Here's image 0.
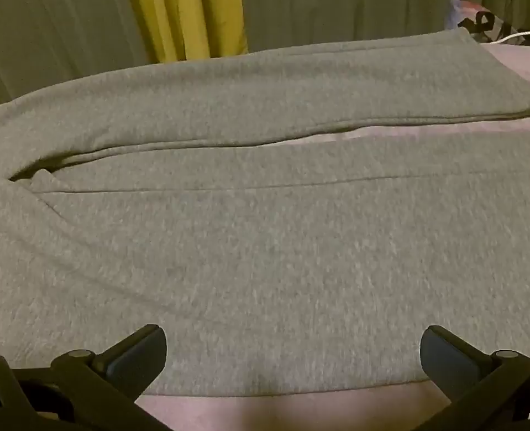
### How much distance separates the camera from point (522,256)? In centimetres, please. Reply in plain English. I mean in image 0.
About 31.4 cm.

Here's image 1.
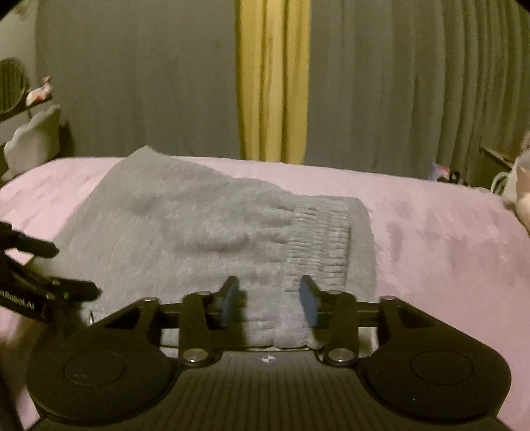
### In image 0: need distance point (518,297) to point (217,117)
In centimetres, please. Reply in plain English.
Roughly 35.2 cm in a straight line.

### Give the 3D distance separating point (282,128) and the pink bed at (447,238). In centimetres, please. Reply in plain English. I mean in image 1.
Around 99.4 cm.

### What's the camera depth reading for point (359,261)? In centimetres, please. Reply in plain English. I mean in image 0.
The camera is 33.9 cm from point (359,261).

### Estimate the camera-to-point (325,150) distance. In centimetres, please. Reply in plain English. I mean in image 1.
That's 118.8 cm.

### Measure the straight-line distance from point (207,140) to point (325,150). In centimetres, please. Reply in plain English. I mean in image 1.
approx 59.9 cm

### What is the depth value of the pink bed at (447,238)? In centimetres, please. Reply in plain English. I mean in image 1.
Somewhere near 27.1 cm.

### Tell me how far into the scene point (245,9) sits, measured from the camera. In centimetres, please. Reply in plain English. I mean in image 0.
That's 123.8 cm.

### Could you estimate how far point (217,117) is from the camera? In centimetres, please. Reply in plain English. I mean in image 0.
Approximately 44.5 cm.

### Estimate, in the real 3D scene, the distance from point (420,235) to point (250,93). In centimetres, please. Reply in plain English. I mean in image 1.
Roughly 101.4 cm.

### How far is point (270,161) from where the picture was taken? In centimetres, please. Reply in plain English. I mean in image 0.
Close to 41.3 cm.

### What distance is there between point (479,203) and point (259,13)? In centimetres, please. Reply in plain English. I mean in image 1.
108.8 cm or so.

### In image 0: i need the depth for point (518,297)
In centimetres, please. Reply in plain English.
It's roughly 29.1 cm from the lens.

